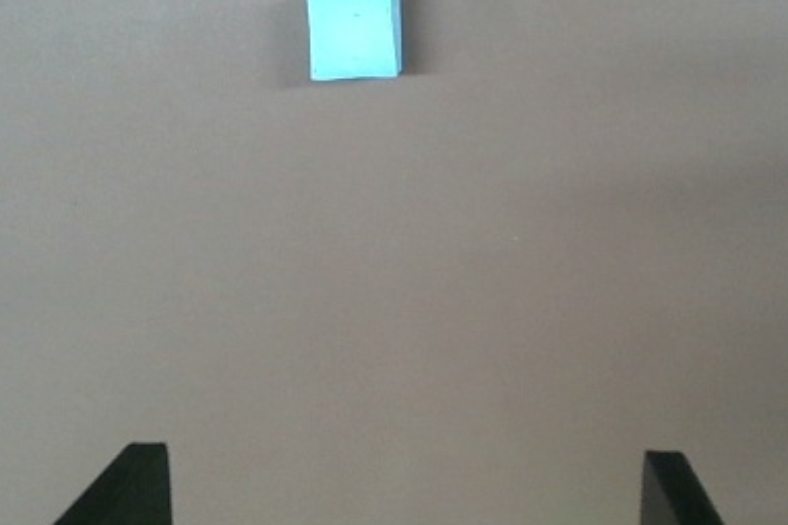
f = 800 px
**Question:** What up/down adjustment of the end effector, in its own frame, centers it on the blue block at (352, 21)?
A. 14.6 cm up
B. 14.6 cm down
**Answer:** A

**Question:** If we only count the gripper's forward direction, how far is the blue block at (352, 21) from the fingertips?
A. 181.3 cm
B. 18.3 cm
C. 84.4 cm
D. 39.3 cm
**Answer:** D

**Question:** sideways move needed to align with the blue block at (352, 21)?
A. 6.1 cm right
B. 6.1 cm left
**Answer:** B

